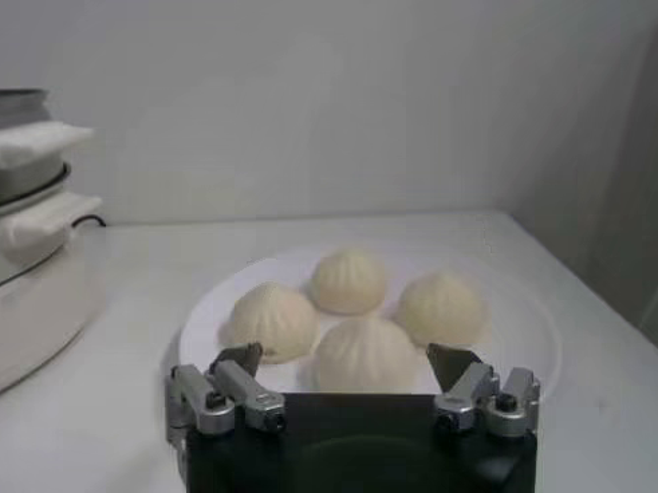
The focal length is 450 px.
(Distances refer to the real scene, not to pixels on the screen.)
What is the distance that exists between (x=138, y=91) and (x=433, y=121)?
0.42 m

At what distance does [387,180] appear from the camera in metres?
0.67

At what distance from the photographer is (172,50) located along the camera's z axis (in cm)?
60.0

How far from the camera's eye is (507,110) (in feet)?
2.06

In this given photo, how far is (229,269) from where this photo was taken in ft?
1.77

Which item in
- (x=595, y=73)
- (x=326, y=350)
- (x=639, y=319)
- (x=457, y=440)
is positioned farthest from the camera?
(x=639, y=319)

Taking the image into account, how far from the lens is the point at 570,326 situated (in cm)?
40.3

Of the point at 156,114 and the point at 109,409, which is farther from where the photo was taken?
the point at 156,114

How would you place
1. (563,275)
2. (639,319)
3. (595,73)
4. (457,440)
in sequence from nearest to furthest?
(457,440), (563,275), (595,73), (639,319)

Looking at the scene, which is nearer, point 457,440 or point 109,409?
point 457,440

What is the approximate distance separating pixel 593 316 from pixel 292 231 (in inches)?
15.22

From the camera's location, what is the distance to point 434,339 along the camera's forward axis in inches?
14.56

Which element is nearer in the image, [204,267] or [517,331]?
[517,331]

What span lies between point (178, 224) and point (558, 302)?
0.53 m

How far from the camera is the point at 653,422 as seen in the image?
30.0 cm

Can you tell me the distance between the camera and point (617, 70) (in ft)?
1.99

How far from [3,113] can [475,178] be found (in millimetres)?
574

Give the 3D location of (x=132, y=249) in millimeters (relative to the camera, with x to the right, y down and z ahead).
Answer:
(-271, 5, 607)

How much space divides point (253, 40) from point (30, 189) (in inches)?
14.27

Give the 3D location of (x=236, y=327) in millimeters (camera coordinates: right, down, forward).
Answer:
(-79, 69, 375)

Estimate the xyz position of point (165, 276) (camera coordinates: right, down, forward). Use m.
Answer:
(-0.195, 0.036, 0.528)

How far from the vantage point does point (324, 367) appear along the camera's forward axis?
327 millimetres

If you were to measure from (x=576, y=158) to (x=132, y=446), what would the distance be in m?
0.67
